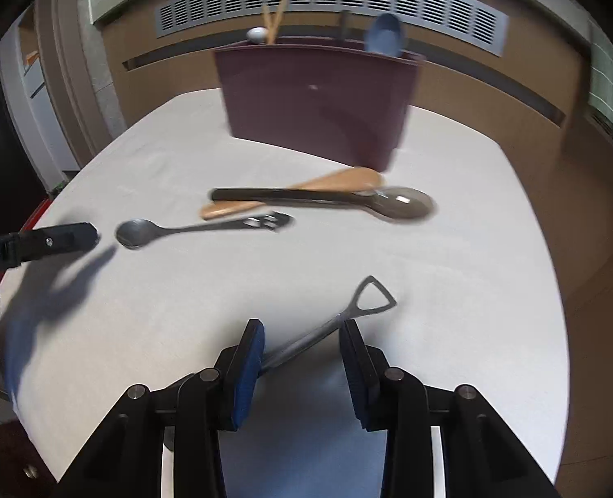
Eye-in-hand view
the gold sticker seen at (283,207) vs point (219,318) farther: Not in frame
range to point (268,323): 12.7 cm
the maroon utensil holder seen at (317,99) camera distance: 17.7 cm
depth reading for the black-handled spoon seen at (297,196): 17.9 cm
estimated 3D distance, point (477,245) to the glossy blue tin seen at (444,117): Not in view
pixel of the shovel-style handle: (373,297)
